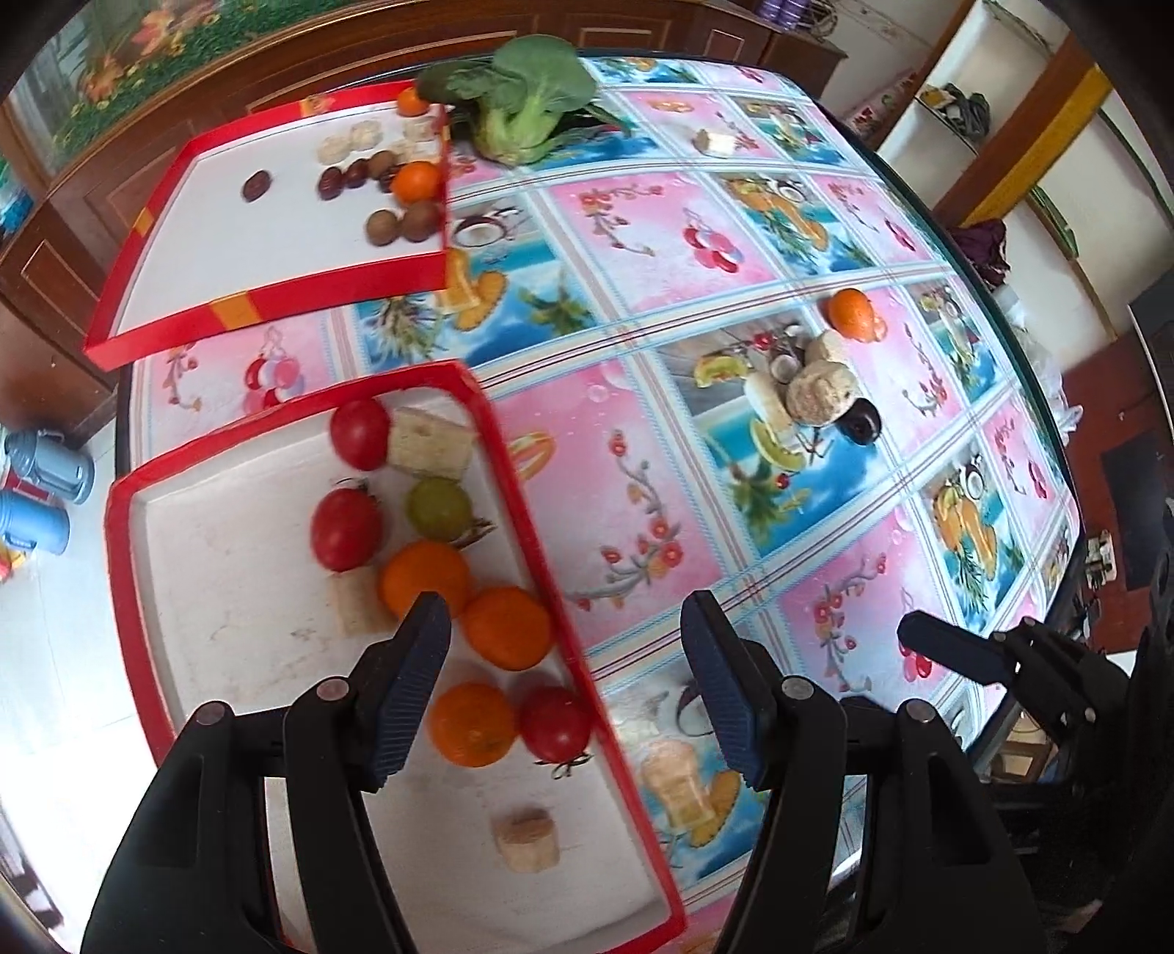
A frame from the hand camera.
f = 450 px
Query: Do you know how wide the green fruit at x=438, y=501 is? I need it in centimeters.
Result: 2.6
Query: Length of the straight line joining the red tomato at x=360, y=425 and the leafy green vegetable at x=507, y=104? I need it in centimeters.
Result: 23.7
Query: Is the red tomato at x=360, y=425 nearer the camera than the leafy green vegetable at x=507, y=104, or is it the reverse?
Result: red tomato
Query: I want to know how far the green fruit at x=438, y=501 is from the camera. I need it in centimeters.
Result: 17.7
